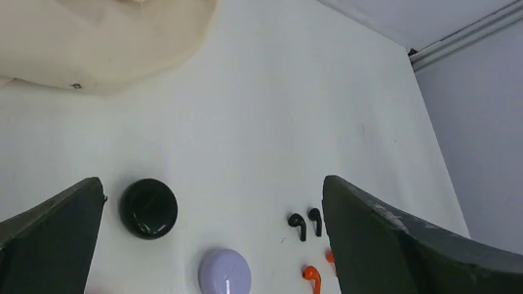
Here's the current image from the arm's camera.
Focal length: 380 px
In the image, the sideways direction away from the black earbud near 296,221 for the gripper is left.
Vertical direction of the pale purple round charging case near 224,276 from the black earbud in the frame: down
